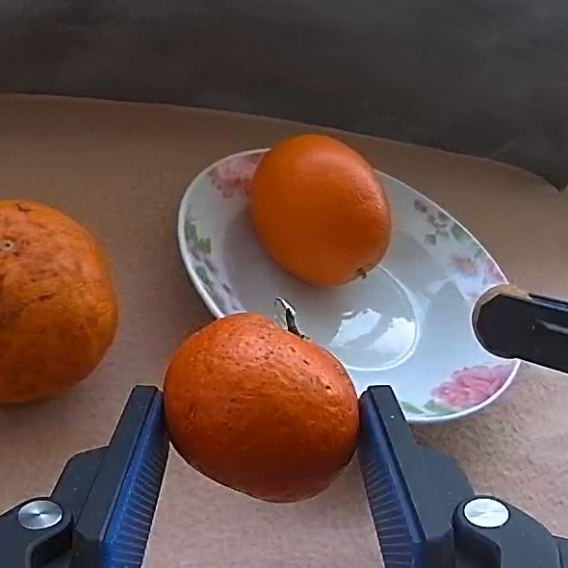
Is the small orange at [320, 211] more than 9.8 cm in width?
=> no
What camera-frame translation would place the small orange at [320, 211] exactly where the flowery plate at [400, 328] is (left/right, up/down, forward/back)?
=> 4.4 cm right / 5.7 cm down / 3.2 cm forward
